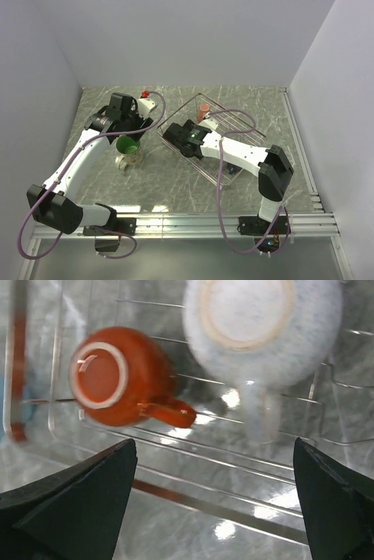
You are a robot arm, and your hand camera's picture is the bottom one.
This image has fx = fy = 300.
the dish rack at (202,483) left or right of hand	left
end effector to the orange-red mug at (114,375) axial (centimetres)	8
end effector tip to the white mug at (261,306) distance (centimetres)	8
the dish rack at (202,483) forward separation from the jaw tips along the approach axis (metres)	0.06
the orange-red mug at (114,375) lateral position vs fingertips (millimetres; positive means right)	-76
